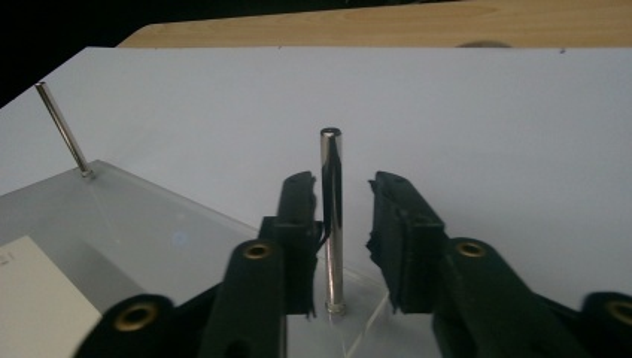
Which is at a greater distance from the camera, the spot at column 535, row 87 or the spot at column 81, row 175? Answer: The spot at column 81, row 175
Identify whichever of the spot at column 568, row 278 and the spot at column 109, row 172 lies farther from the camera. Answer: The spot at column 109, row 172
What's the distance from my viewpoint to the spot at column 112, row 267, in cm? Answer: 18.4 cm
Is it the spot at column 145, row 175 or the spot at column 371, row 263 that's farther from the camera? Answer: The spot at column 145, row 175
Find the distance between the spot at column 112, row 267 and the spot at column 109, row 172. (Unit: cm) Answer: 9.0 cm
